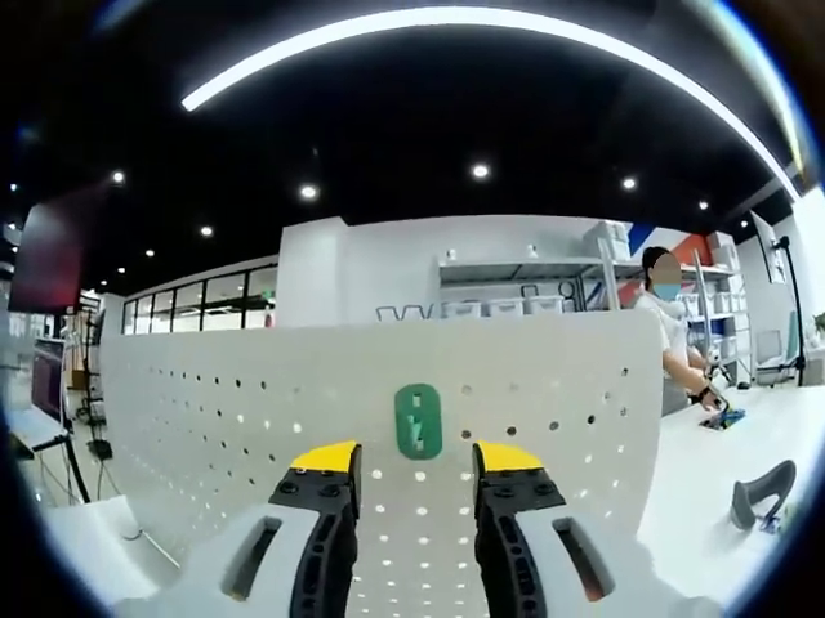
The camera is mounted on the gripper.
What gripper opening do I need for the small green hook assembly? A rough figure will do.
1 inch
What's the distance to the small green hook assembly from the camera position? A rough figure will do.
6 inches
